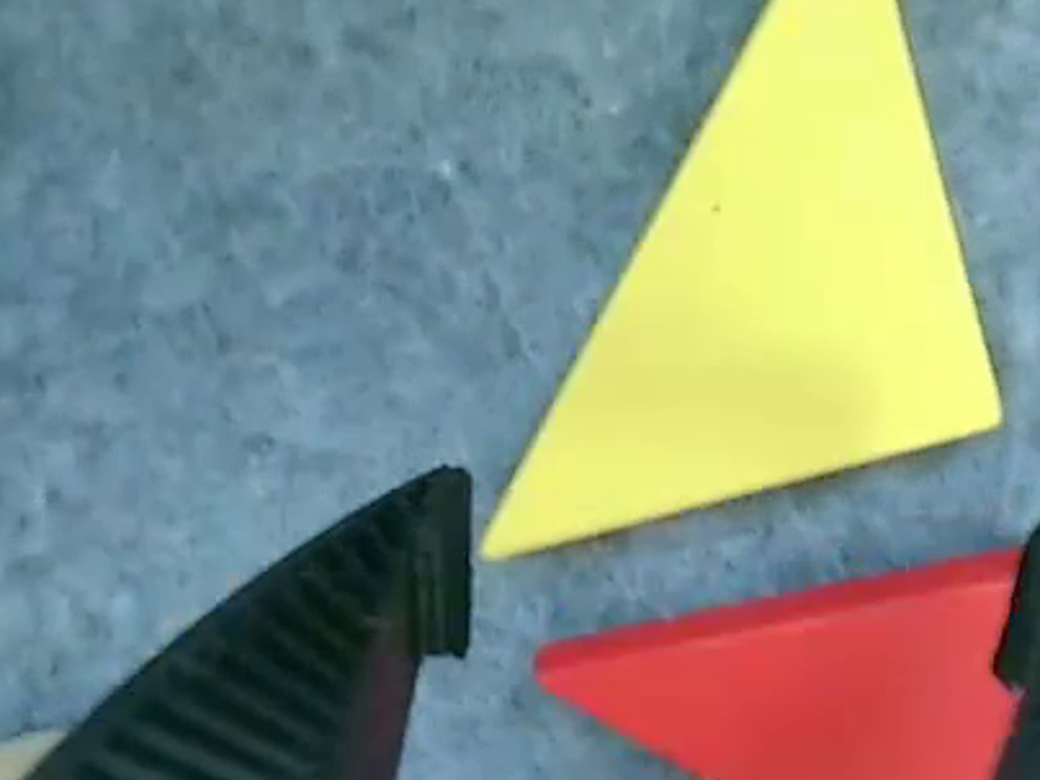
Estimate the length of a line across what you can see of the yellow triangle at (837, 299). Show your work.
Actual size ≈ 4.6 cm
Endpoints: (661, 205), (995, 384)
Size in the image = √((995 - 661)² + (384 - 205)²) = 379 px
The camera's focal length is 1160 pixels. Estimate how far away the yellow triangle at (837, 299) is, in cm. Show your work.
Depth = focal length × actual size / size in the image = 1160 × 4.6 / 379 = 14.1 cm
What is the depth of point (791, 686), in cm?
14.7
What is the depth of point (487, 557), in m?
0.158
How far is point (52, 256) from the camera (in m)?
0.158
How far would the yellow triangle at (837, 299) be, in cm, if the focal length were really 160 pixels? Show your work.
Depth = focal length × actual size / size in the image = 160 × 4.6 / 379 = 1.9 cm
